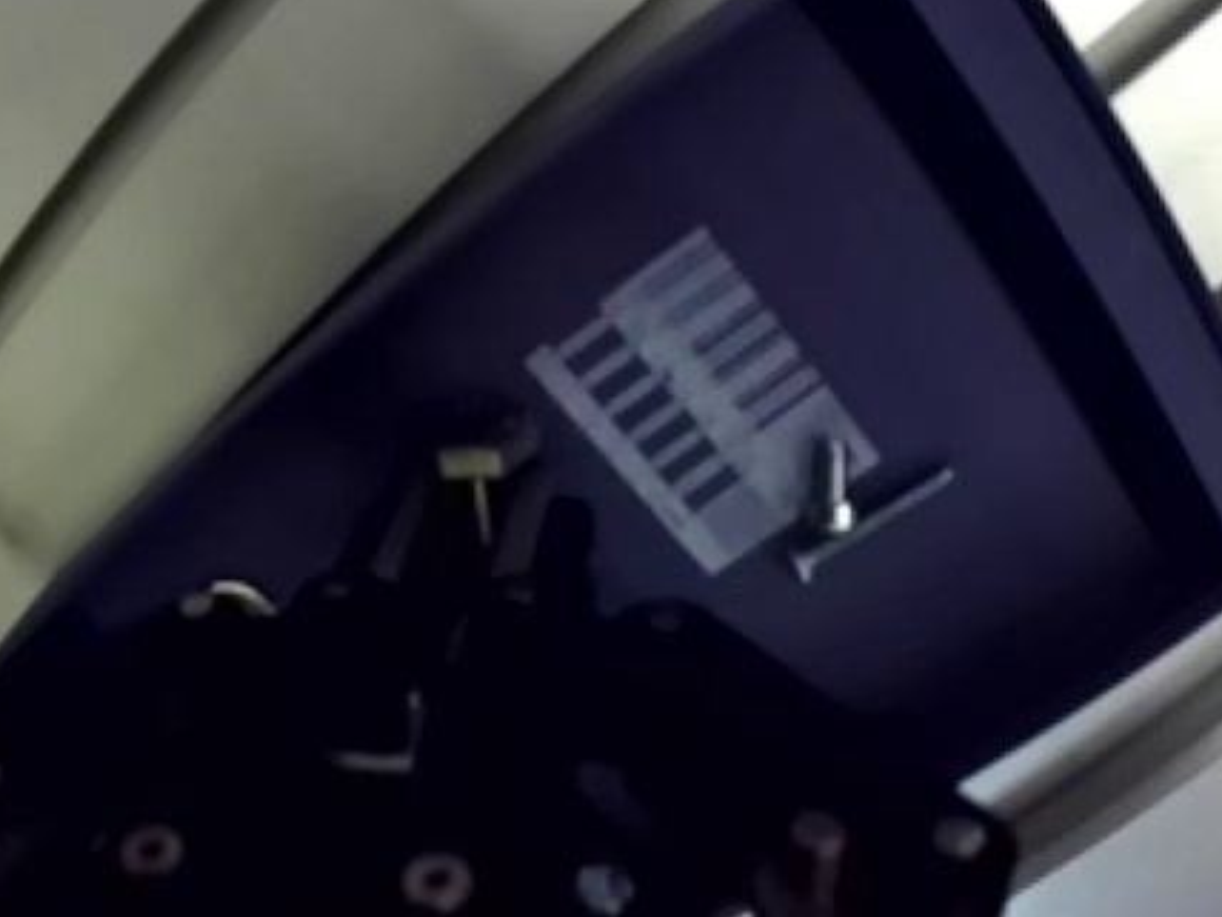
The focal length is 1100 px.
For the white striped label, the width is 4.9 cm.
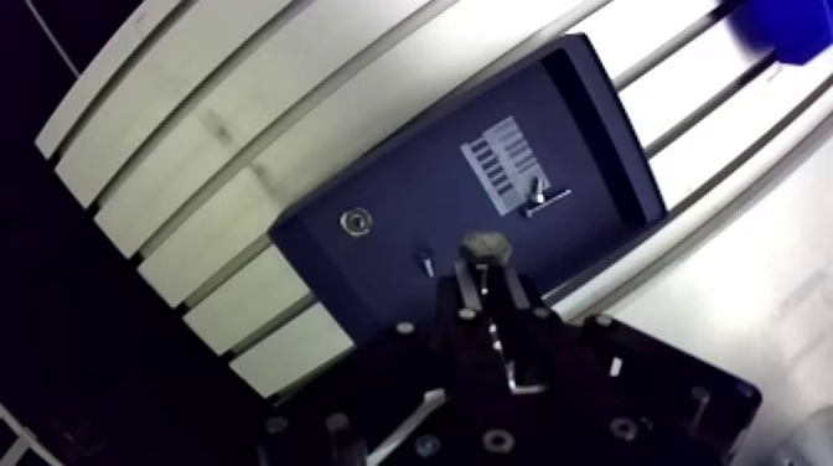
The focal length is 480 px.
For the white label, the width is 3.7 cm.
